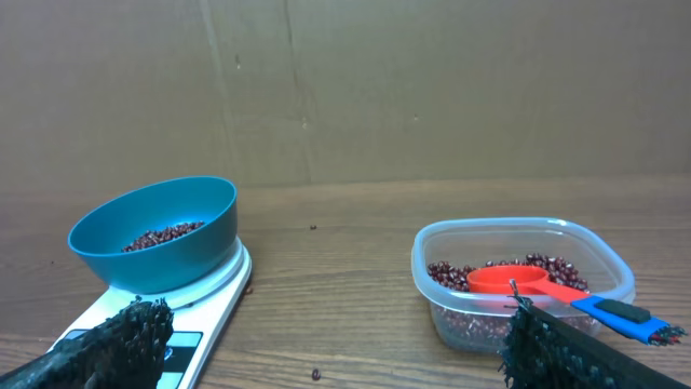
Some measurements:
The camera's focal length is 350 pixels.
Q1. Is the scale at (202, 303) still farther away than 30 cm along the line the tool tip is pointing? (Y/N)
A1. N

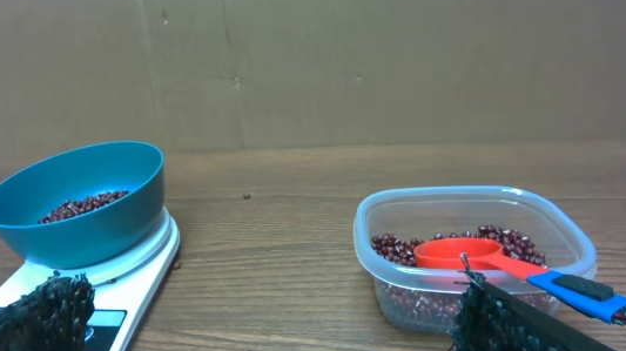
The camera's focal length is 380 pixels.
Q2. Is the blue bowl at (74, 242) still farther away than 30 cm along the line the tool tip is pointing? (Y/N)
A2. N

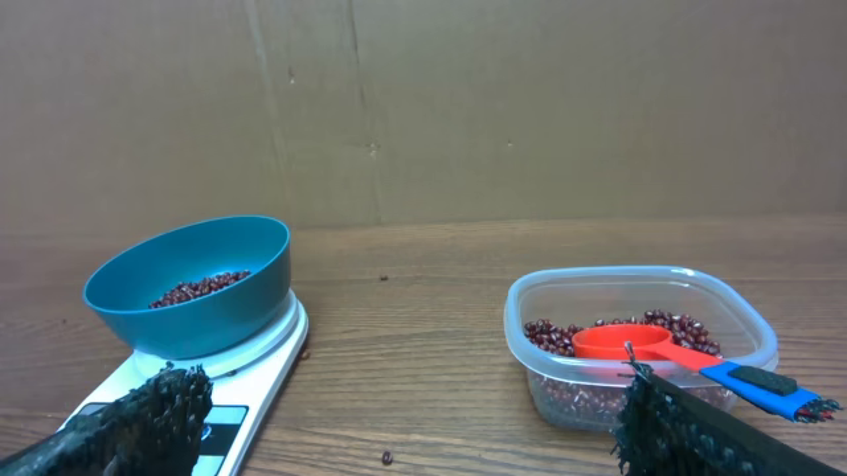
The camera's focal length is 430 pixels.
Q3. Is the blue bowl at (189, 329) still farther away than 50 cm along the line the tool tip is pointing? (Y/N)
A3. N

